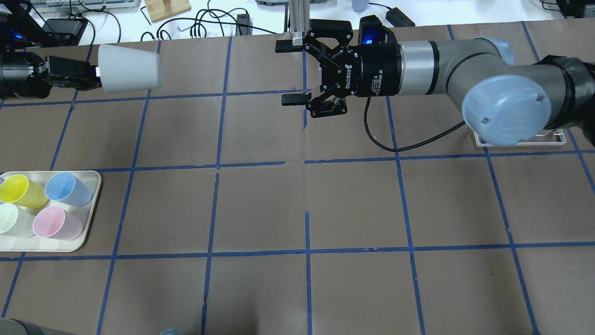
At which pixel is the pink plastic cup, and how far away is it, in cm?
(51, 221), 80.9 cm
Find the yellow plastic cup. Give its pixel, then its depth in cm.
(16, 189), 84.3 cm
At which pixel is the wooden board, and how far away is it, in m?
(158, 10), 1.264 m
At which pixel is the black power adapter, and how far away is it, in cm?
(398, 18), 115.6 cm
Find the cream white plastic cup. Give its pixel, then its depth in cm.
(17, 220), 77.7 cm
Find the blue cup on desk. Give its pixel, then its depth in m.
(359, 6), 1.184 m
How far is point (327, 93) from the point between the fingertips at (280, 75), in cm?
7.5
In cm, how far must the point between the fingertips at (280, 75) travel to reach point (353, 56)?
11.1
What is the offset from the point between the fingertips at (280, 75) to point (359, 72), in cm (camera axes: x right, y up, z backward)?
11.1, -0.8, 4.1
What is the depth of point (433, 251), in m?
0.769
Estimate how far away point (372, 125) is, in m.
0.913
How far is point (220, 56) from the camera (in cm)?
105.2
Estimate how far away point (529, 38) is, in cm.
101.2
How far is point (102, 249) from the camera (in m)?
0.815
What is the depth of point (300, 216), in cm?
82.5
